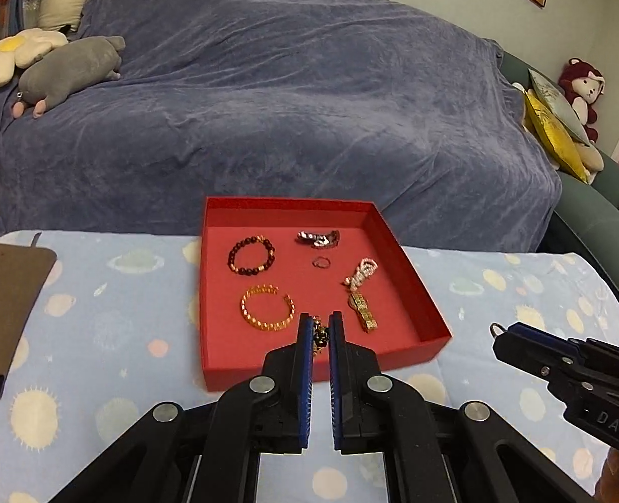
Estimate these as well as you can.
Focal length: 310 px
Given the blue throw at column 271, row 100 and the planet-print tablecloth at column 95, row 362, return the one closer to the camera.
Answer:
the planet-print tablecloth
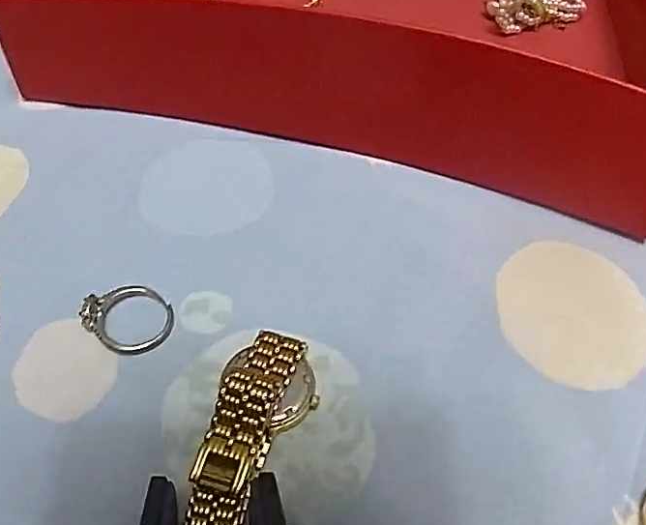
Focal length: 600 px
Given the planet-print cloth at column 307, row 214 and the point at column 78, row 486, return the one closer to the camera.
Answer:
the point at column 78, row 486
